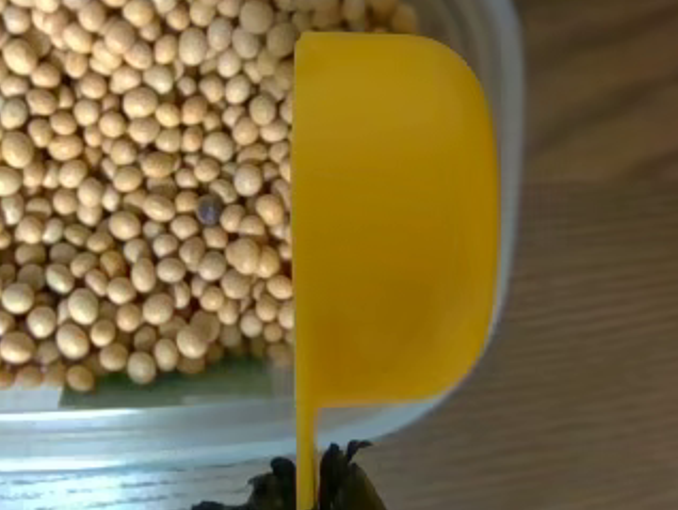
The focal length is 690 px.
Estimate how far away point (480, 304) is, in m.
0.10
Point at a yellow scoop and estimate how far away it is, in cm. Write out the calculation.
Location: (393, 144)
Opposite edges: (295, 272), (495, 272)
Size in the image = 495 - 295 = 200 px
Physical size ≈ 3.0 cm
Depth = focal length * physical size / size in the image = 690 * 3.0 / 200 = 10.3 cm
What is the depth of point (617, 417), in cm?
24.6
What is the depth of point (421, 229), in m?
0.10
